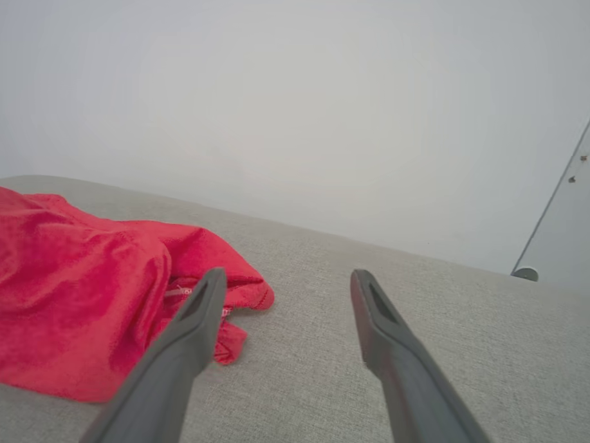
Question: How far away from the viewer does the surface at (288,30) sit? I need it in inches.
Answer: 19.9in

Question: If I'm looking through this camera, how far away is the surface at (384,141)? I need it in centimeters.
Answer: 55.0cm

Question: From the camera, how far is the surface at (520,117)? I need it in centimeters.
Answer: 48.2cm

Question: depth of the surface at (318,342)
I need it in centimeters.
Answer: 26.0cm

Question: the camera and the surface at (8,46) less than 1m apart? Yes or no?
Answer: yes

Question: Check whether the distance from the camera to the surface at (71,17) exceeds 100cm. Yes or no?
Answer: no

